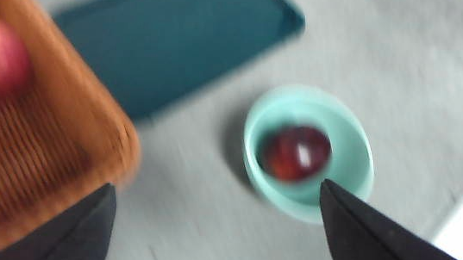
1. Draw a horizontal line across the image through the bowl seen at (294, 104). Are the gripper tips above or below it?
below
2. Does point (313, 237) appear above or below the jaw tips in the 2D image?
below
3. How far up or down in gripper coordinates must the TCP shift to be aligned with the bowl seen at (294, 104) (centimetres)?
down by 7.1 centimetres
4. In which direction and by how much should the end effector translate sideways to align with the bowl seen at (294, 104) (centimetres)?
right by 7.4 centimetres
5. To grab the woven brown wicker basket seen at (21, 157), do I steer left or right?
left
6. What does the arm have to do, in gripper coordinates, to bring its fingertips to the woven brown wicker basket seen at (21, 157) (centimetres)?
left by 16.7 centimetres, down by 9.2 centimetres, forward by 18.8 centimetres
